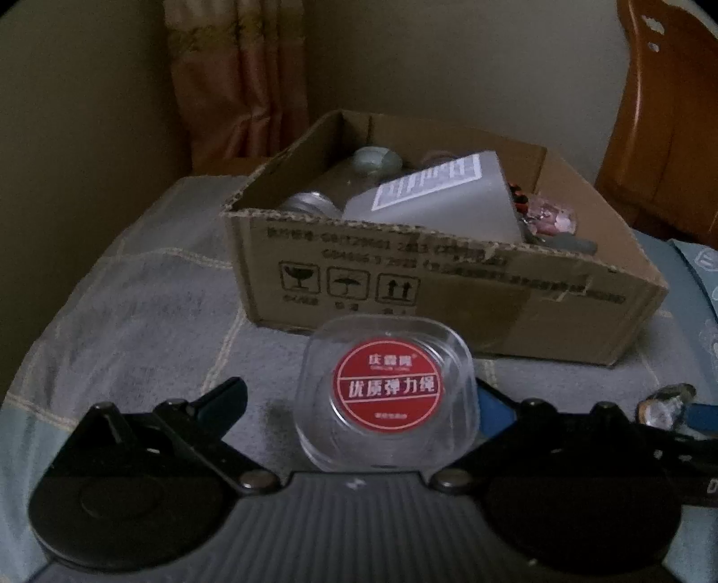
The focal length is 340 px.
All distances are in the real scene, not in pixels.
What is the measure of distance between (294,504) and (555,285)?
5.80 inches

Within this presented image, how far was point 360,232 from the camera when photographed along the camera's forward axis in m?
0.139

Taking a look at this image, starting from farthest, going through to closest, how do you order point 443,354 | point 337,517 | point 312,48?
point 312,48, point 443,354, point 337,517

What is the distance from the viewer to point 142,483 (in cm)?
4.9

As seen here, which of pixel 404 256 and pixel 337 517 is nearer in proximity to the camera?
pixel 337 517

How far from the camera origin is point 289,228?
14.3 centimetres

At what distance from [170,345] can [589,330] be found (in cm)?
24.5

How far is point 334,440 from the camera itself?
11.7 cm

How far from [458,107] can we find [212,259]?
0.702 metres

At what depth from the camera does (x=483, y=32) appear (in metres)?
0.524

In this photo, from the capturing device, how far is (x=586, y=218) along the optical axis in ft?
0.751

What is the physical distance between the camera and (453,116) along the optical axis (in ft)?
2.257

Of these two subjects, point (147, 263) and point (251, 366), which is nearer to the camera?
point (251, 366)

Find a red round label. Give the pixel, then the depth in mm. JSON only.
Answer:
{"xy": [385, 389], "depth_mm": 123}

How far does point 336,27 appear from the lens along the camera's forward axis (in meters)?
0.579

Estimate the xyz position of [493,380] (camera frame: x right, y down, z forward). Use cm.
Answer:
(7.9, 4.5, 17.5)

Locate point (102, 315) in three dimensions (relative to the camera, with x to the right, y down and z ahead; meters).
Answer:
(-0.179, 0.010, 0.188)

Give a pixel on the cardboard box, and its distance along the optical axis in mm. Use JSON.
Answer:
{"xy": [449, 304], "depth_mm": 160}

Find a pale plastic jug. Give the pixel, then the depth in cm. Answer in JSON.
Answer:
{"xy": [444, 202], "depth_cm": 13.5}

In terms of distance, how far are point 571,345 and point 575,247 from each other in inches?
2.51
